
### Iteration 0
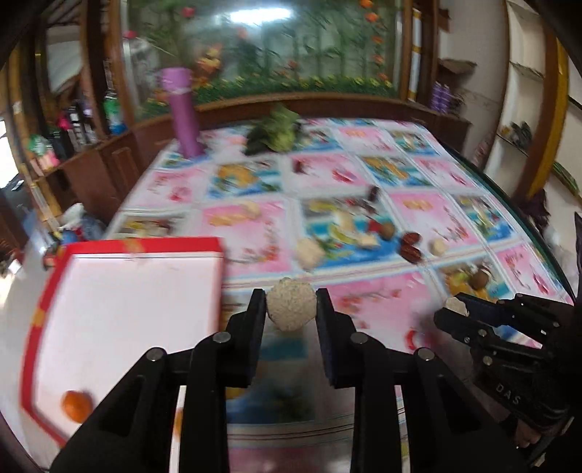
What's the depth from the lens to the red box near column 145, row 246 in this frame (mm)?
About 229mm.
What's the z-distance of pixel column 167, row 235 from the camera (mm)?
About 282mm.
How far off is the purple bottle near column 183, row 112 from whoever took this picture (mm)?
About 388mm.

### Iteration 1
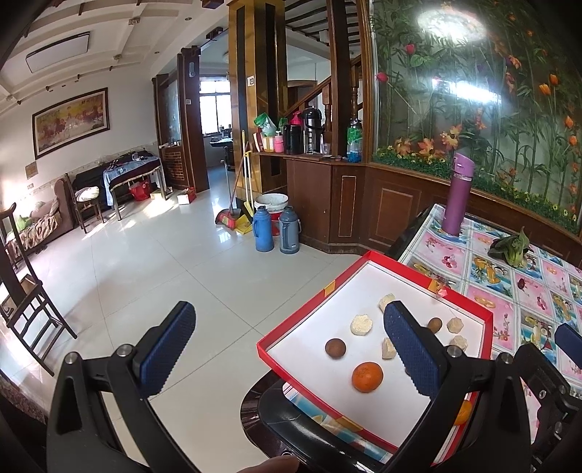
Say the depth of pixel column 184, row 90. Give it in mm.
About 2549mm.
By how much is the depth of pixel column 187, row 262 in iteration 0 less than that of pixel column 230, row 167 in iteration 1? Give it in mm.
3401mm.
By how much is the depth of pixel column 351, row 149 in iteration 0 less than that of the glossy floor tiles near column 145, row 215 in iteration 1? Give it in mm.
2222mm.
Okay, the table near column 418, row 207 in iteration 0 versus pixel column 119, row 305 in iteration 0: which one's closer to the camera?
Pixel column 119, row 305 in iteration 0.
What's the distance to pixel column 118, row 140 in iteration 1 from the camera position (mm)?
About 3146mm.
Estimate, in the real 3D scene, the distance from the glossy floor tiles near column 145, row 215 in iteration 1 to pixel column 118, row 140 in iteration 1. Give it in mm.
About 2157mm.
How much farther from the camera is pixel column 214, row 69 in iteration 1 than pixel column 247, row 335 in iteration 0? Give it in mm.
3834mm.
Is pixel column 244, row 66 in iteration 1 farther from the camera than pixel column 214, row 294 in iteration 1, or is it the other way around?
Pixel column 244, row 66 in iteration 1.
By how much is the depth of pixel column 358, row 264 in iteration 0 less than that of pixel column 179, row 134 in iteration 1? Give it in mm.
2957mm.
